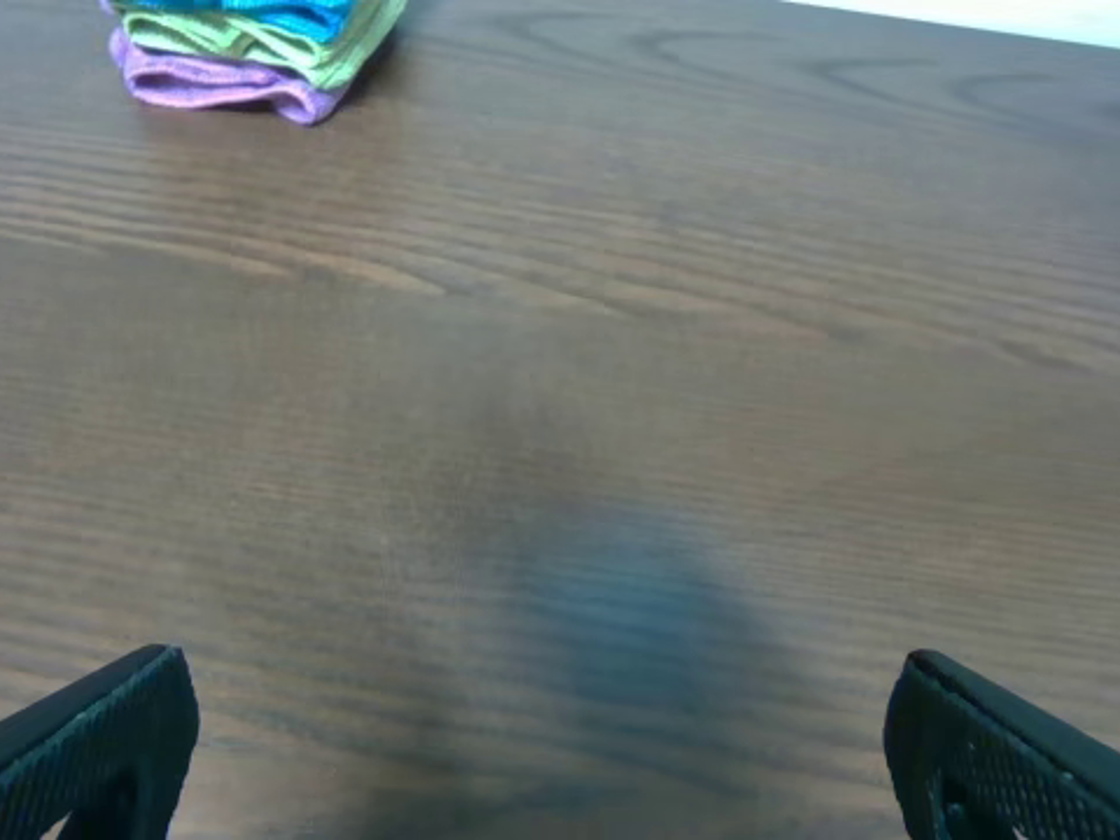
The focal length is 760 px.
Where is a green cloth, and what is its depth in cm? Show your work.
Location: (199, 33)
Endpoints: (136, 44), (379, 44)
Span in the image = 379 - 136 = 243 px
Actual span: about 11.1 cm
Depth = focal length * actual span / span in the image = 760 * 11.1 / 243 = 34.7 cm
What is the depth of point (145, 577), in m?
0.22
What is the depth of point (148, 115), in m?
0.36
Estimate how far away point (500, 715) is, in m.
0.20
